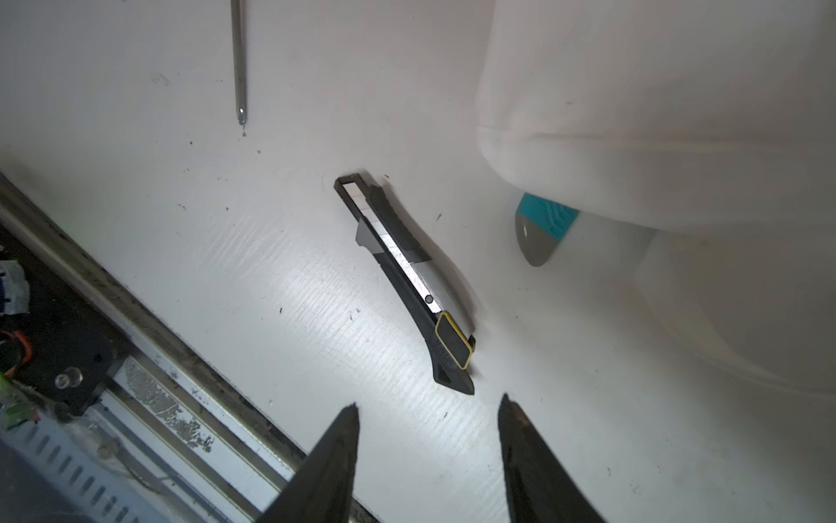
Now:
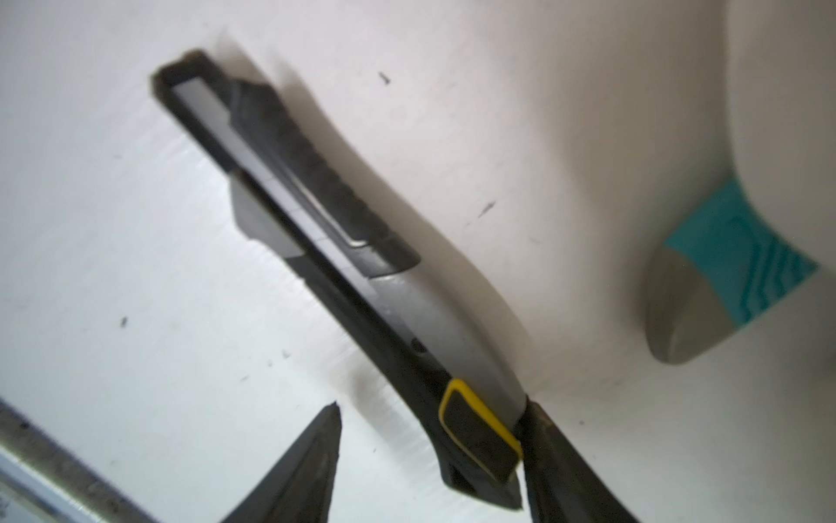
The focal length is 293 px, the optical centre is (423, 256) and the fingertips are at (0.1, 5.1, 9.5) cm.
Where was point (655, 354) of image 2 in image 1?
[530, 263]
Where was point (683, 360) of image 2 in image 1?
[542, 263]
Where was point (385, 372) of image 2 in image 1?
[410, 311]
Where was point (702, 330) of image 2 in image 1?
[542, 245]
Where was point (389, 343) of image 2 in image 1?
[415, 296]
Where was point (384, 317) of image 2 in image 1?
[414, 284]
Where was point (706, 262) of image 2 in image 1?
[531, 216]
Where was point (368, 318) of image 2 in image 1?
[407, 283]
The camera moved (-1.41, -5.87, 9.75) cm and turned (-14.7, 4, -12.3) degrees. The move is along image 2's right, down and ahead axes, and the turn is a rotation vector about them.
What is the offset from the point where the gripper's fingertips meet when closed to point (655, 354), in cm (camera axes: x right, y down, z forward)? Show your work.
In image 1: (530, 263)
Lens distortion: small
Without the rotation = (530, 263) rotated by (14.7, -4, 12.3) degrees = (513, 209)
Parallax in y = 209 - 354 = -145 px
Pixels from centre = 209 - 256 = -47 px
Depth = (focal length · move down - pixels from centre · move ahead) / parallax = (293 · (-5.87) - (-47) · 9.75) / (-145) = (-1719.91 - (-458.25)) / (-145) = -1261.66 / (-145) = 8.7 cm
Right of the camera ≈ 6.9 cm
Down from the camera ≈ 2.7 cm
From the fingertips = (right, down, depth) - fingertips = (6.9, 2.7, 8.7) - (0.1, 5.1, 9.5) = (6.8, -2.4, -0.8) cm
Is that point where the fingertips would close? no
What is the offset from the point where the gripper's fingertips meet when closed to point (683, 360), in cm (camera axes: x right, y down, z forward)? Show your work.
In image 1: (542, 263)
Lens distortion: small
Without the rotation = (542, 263) rotated by (14.7, -4, 12.3) degrees = (524, 211)
Parallax in x = 524 - 683 = -159 px
Pixels from centre = 524 - 423 = 101 px
Depth = (focal length · move right - pixels from centre · move ahead) / parallax = (293 · (-1.41) - 101 · 9.75) / (-159) = (-413.13 - 984.75) / (-159) = -1397.88 / (-159) = 8.8 cm
Right of the camera ≈ 7.8 cm
Down from the camera ≈ 2.9 cm
From the fingertips = (right, down, depth) - fingertips = (7.8, 2.9, 8.8) - (0.1, 5.1, 9.5) = (7.7, -2.2, -0.7) cm
Is that point where the fingertips would close? no
